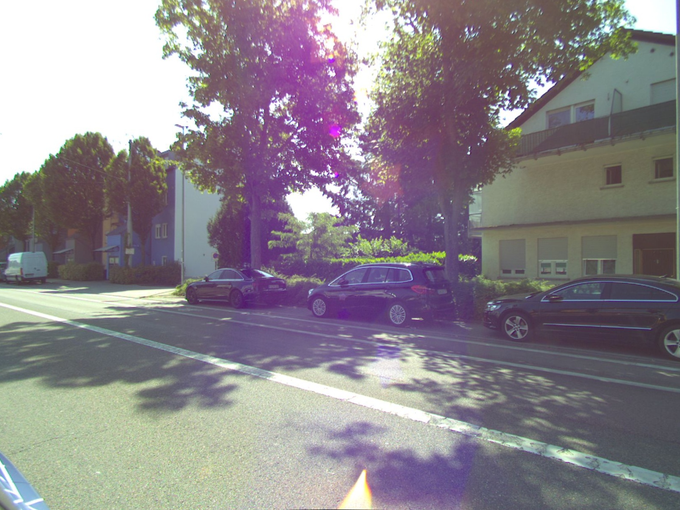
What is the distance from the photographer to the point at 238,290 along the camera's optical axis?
1541cm

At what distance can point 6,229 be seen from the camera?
5148 cm

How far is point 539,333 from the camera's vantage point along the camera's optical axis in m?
8.70

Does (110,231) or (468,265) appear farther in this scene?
(110,231)

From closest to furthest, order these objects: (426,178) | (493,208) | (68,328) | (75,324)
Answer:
(68,328), (75,324), (426,178), (493,208)

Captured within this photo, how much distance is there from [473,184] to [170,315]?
9.75m

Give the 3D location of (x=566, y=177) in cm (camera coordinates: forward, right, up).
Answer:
(1792, 954, 319)

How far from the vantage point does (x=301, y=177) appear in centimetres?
1939

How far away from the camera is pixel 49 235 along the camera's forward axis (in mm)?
48166

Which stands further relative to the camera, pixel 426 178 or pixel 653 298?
pixel 426 178

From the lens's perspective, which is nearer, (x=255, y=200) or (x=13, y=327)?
(x=13, y=327)

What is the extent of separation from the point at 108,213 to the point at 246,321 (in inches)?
1324

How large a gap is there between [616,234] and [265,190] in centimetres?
1437

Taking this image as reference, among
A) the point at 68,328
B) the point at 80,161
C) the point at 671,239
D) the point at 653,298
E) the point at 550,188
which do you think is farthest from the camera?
the point at 80,161

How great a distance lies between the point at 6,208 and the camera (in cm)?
5105

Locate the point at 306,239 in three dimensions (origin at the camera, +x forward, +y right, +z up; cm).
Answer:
(2316, -183, 80)

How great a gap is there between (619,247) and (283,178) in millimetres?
13909

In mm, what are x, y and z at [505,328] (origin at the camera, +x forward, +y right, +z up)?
(9115, 3554, -1525)

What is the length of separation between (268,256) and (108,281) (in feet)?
65.1

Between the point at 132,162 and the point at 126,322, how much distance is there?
25.5 metres

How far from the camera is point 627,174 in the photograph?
16.3 metres

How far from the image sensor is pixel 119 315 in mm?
12370

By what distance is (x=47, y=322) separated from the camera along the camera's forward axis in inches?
407
